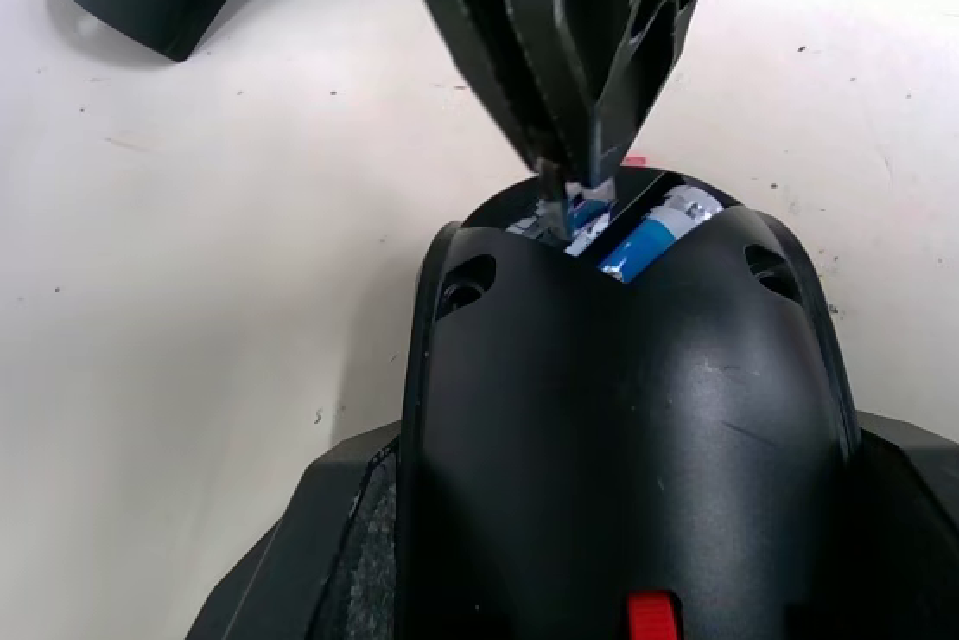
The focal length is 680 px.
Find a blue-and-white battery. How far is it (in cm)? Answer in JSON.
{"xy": [685, 208], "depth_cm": 10.4}
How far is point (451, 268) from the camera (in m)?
0.097
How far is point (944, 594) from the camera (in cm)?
6.4
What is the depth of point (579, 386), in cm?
8.7
